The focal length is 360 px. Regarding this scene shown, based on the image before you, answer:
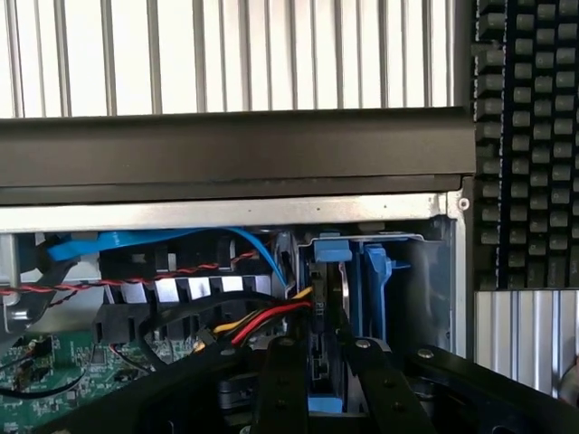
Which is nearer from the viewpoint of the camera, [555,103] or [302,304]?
[302,304]

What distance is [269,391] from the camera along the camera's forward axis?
0.265 ft

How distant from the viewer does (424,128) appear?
14.9 cm

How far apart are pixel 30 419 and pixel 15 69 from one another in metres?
0.305

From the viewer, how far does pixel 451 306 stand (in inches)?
6.38

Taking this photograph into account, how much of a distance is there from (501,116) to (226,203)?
25.6 centimetres

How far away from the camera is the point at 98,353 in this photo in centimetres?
30.3

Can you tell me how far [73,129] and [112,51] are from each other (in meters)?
0.210

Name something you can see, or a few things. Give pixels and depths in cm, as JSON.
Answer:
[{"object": "disk", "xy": [325, 312], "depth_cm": 16.6}]

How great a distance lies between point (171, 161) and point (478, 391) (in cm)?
12.9

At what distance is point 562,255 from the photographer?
0.298 metres

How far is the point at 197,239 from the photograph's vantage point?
213mm

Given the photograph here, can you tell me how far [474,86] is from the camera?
11.72 inches

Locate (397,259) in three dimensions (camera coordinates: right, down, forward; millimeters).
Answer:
(63, 22, 205)

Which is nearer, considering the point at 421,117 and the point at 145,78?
the point at 421,117

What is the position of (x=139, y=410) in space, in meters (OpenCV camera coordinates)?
(-0.032, 0.041, 0.075)

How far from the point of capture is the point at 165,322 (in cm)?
22.5
